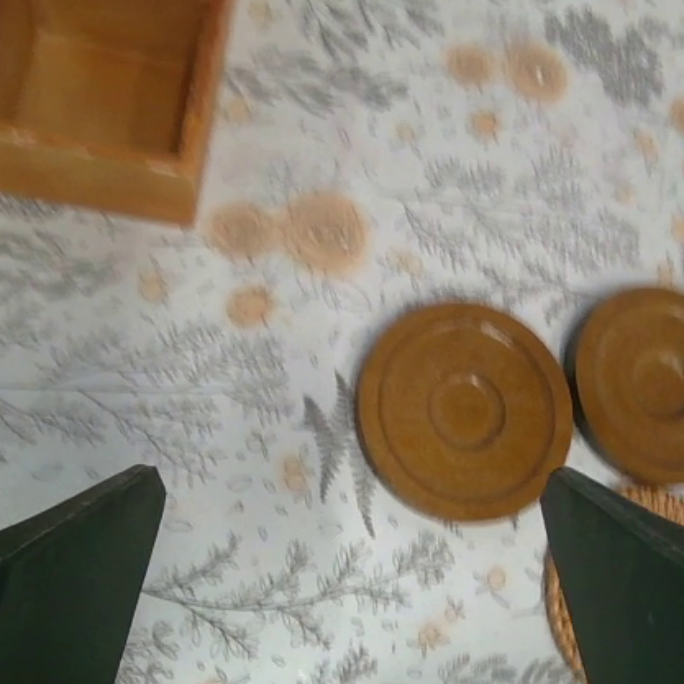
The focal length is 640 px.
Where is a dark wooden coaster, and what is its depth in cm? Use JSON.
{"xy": [463, 405], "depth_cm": 31.0}
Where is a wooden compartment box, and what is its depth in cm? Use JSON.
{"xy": [87, 102], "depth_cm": 30.2}
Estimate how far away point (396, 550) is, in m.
0.294
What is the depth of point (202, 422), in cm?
28.6
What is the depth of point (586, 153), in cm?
37.0
